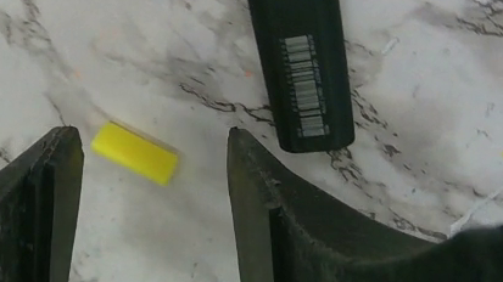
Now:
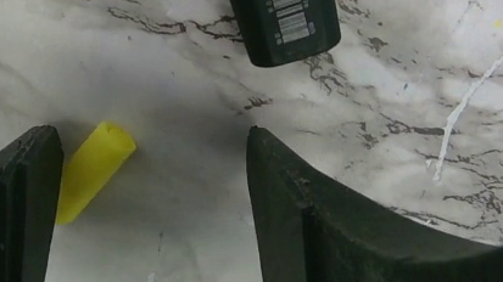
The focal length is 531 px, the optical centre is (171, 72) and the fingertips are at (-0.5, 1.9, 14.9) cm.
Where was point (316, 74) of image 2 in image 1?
[336, 165]
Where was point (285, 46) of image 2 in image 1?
[304, 139]
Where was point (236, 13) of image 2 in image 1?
[272, 106]
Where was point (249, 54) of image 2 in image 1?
[278, 138]
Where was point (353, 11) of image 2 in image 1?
[373, 120]
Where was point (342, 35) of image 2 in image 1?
[357, 138]
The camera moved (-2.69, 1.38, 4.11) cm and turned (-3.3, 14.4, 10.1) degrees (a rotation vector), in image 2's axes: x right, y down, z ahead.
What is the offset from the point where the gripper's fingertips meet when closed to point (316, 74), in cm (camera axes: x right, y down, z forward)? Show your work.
In image 1: (336, 165)
Lens distortion: small
With the camera's turn undone = (336, 165) rotated by (3.3, -14.4, -10.1) degrees = (208, 113)
Disparity in x = 208 − 316 = -108 px
Pixels from centre = 208 − 171 = 37 px
Depth = (focal length × move right − pixels from centre × move ahead) / disparity = (531 × (-2.69) − 37 × 4.11) / (-108) = (-1428.39 − 152.07) / (-108) = -1580.46 / (-108) = 14.6 cm
Right of the camera = (x − centre x) × depth / focal length = (316 − 171) × 14.6 / 531 = 4.0 cm
Down from the camera = (y − centre y) × depth / focal length = (74 − 72) × 14.6 / 531 = 0.1 cm
From the fingertips = (right, down, depth) − fingertips = (4.0, 0.1, 14.6) − (-0.5, 1.9, 14.9) = (4.5, -1.8, -0.3) cm
Is that point where the fingertips would close? maybe
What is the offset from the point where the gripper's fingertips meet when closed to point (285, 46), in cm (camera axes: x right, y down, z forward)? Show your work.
In image 1: (304, 139)
Lens distortion: small
With the camera's turn undone = (304, 139) rotated by (3.3, -14.4, -10.1) degrees = (175, 95)
Disparity in x = 175 − 285 = -110 px
Pixels from centre = 175 − 171 = 4 px
Depth = (focal length × move right − pixels from centre × move ahead) / disparity = (531 × (-2.69) − 4 × 4.11) / (-110) = (-1428.39 − 16.44) / (-110) = -1444.83 / (-110) = 13.1 cm
Right of the camera = (x − centre x) × depth / focal length = (285 − 171) × 13.1 / 531 = 2.8 cm
Down from the camera = (y − centre y) × depth / focal length = (46 − 72) × 13.1 / 531 = -0.6 cm
From the fingertips = (right, down, depth) − fingertips = (2.8, -0.6, 13.1) − (-0.5, 1.9, 14.9) = (3.3, -2.5, -1.8) cm
Is that point where the fingertips would close? no
